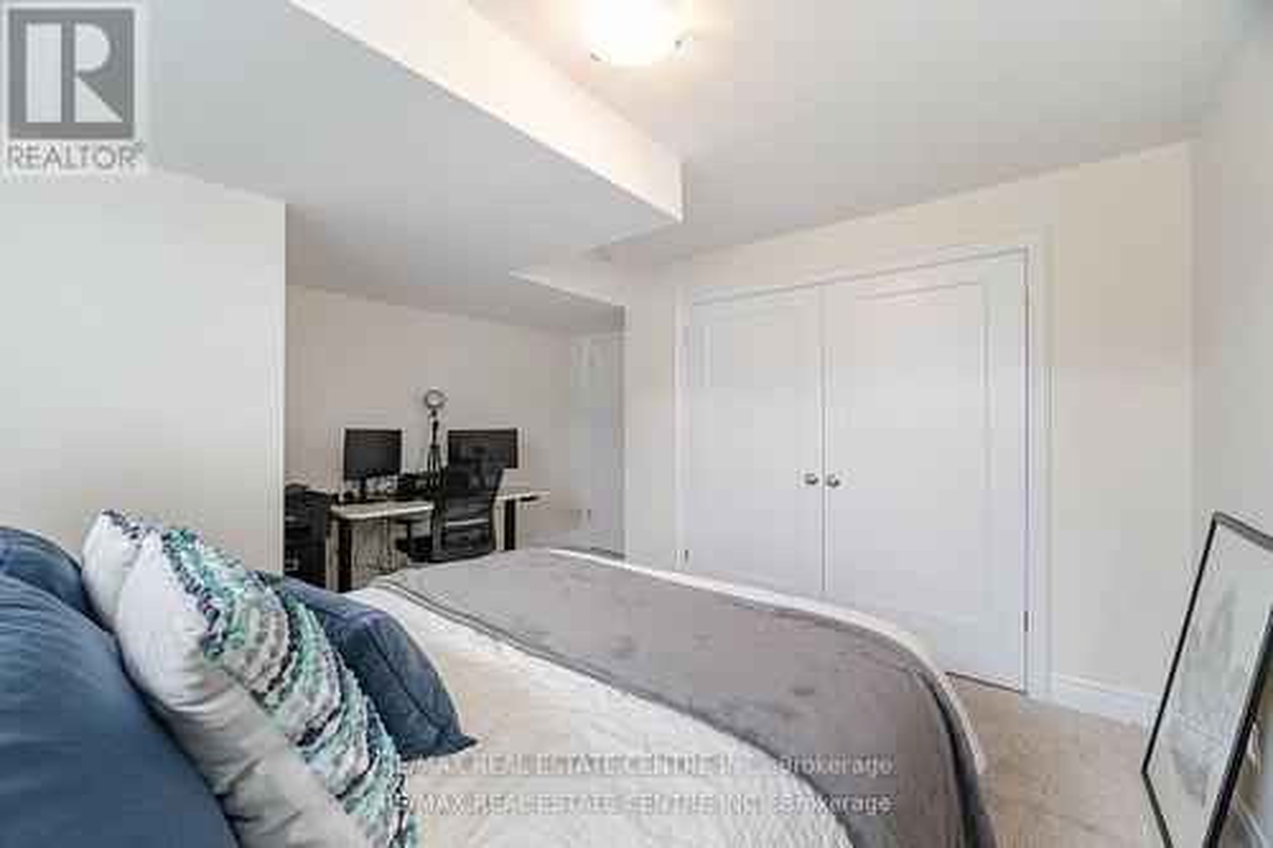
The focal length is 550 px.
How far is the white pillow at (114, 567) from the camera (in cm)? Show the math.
Opposite edges: (148, 522), (105, 627)
Real size ≈ 19.2 cm
Apparent size = √((148 − 105)² + (627 − 522)²) = 113 px
Depth = focal length × real size / apparent size = 550 × 19.2 / 113 = 93.5 cm
